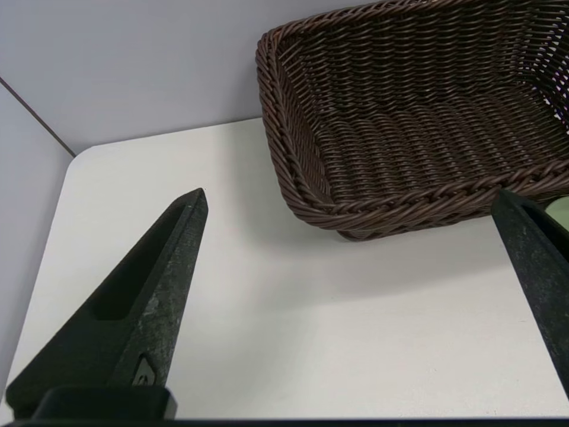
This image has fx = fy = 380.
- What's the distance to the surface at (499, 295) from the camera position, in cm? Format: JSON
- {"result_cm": 27.3}
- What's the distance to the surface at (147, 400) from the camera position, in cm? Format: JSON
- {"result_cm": 6.0}
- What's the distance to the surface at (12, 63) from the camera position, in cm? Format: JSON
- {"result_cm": 34.7}
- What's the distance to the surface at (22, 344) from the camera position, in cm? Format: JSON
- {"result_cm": 32.3}
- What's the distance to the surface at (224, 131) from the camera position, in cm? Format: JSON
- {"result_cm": 41.1}
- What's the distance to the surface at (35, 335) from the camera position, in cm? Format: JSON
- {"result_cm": 32.4}
